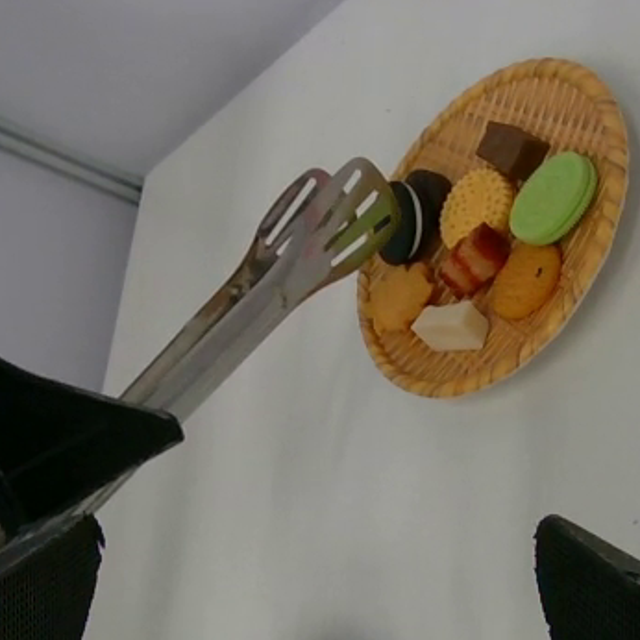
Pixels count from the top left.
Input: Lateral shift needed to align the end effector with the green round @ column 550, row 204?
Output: right: 4.1 inches
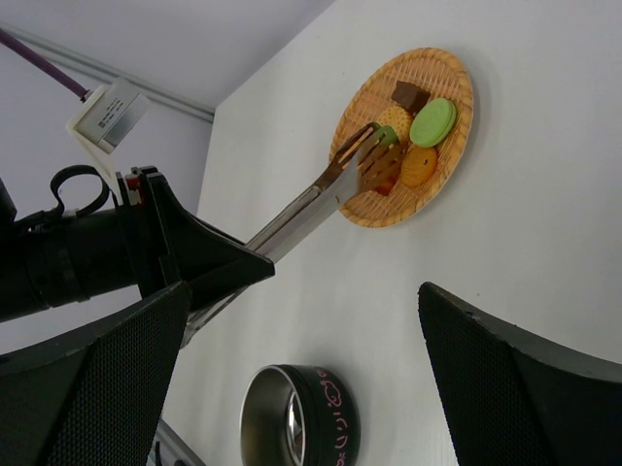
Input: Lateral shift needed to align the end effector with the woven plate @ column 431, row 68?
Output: right: 4.6 inches
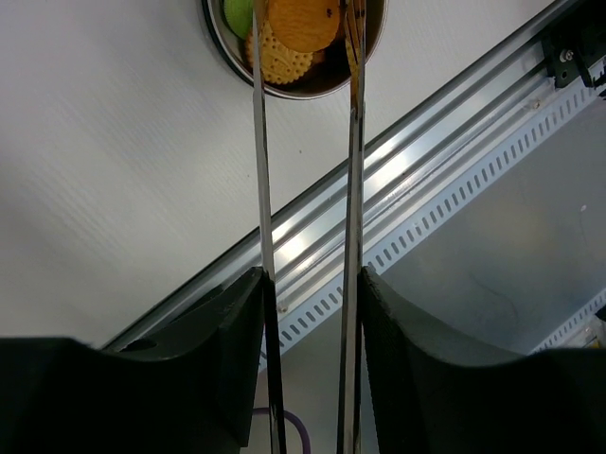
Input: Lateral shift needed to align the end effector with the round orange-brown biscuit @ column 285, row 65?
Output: left: 0.7 inches
